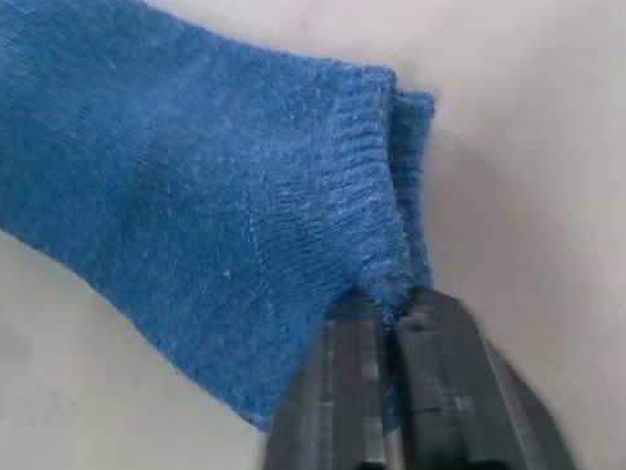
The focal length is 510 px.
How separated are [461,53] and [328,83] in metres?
0.045

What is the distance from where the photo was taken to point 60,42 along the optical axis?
14.2 centimetres

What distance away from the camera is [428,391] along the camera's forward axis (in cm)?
6.3

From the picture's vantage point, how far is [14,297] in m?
0.159

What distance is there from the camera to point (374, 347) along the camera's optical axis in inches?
2.78

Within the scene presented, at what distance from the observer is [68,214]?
12.9 centimetres

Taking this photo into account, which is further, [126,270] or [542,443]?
[126,270]

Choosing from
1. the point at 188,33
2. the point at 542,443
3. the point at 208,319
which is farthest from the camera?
the point at 188,33

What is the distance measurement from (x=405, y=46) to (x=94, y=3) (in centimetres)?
8.9

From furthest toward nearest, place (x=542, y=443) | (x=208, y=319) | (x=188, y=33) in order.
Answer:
(x=188, y=33) > (x=208, y=319) > (x=542, y=443)

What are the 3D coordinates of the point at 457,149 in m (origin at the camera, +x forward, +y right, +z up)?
(0.129, 0.037, 0.022)

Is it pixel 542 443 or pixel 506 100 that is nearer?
pixel 542 443

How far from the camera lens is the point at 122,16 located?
0.145 meters

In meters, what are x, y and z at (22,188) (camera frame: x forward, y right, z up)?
(0.135, -0.076, 0.012)

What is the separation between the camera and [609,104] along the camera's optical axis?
12.4 centimetres

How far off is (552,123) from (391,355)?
0.084 m

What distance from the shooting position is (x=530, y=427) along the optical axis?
2.36 inches

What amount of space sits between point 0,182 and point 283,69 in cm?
8.1

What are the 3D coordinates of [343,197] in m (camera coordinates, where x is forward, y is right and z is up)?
(0.099, 0.006, 0.007)

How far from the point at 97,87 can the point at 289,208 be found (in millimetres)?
70

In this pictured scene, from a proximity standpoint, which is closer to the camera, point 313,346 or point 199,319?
point 313,346

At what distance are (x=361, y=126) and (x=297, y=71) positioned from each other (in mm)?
28

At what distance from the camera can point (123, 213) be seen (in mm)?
121
